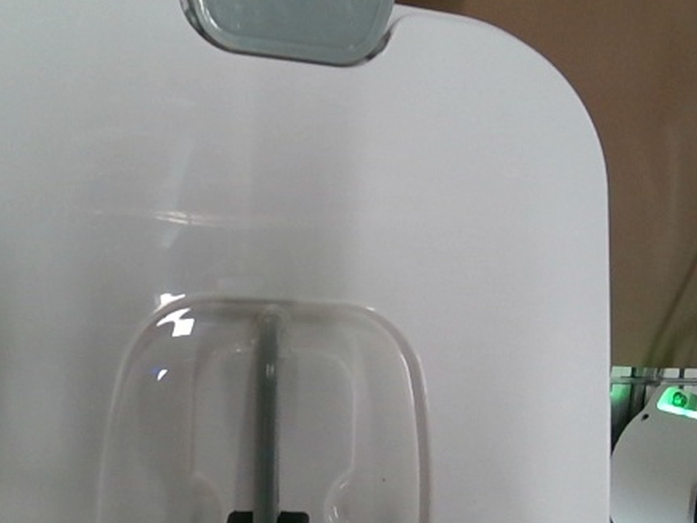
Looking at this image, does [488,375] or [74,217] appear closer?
[74,217]

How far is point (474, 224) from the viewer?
0.707ft

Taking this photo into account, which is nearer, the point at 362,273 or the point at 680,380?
the point at 362,273

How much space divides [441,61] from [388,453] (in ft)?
0.43

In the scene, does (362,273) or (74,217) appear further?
(362,273)

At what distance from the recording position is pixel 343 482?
20.0 centimetres

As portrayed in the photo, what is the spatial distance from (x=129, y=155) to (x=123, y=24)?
0.04 m

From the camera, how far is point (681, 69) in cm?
66.4

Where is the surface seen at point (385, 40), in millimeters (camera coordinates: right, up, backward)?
(11, 70, -205)

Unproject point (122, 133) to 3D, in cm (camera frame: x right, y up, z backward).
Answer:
(-7.1, 4.0, -19.2)

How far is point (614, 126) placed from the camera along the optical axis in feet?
2.02

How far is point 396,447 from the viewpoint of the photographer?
0.676 ft

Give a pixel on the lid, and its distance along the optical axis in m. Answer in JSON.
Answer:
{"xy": [29, 246], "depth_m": 0.183}

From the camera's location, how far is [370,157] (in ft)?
0.69

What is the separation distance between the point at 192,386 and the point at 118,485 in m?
0.04

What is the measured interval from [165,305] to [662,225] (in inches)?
23.54

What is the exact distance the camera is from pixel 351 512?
0.20 m

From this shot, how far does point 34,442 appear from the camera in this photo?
0.18 m
